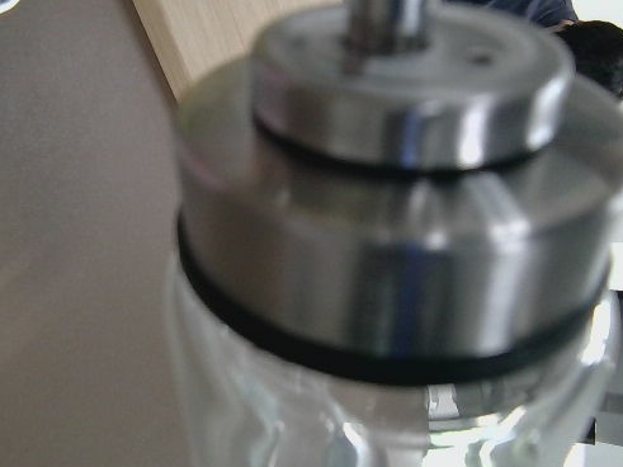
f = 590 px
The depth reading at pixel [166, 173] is 342 millimetres.
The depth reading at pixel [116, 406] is 308 millimetres.
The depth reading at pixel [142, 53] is 323 millimetres.
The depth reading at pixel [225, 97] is 398 millimetres.
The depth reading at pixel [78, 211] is 283 millimetres.
